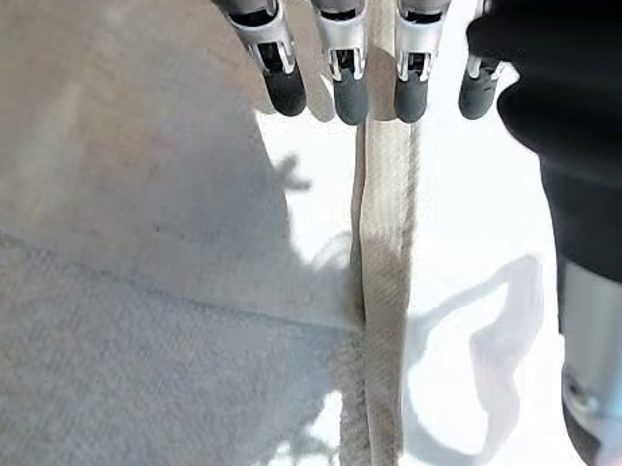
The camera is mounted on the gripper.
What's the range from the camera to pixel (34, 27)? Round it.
18 cm
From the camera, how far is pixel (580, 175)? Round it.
6 cm
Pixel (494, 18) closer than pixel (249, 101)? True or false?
true
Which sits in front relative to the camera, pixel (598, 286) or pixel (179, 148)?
pixel (598, 286)
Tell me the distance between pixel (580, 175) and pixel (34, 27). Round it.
20 cm
